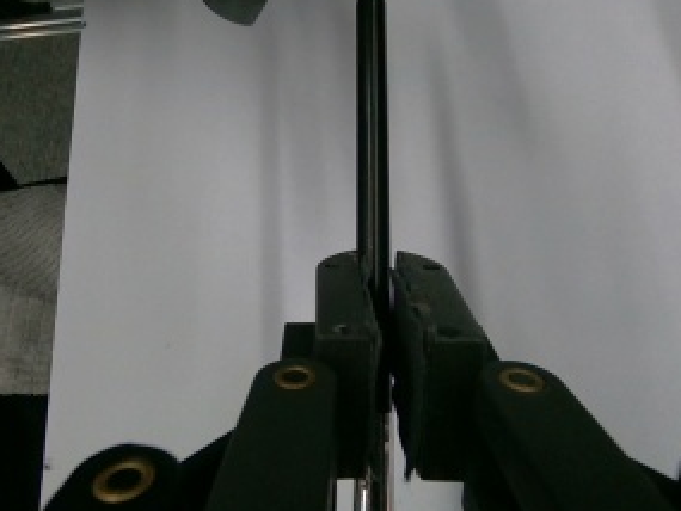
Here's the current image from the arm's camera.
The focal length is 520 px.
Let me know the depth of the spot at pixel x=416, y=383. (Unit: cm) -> I'd estimate 7.5 centimeters.
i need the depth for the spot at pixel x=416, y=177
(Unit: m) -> Its depth is about 0.213 meters.
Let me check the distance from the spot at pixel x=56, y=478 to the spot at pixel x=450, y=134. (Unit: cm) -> That's roughly 19.9 centimeters.
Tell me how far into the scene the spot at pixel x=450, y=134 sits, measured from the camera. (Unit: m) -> 0.219 meters or so.
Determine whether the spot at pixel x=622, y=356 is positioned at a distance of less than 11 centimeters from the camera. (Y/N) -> N.
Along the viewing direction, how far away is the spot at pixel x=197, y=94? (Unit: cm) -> 23.2 centimeters.
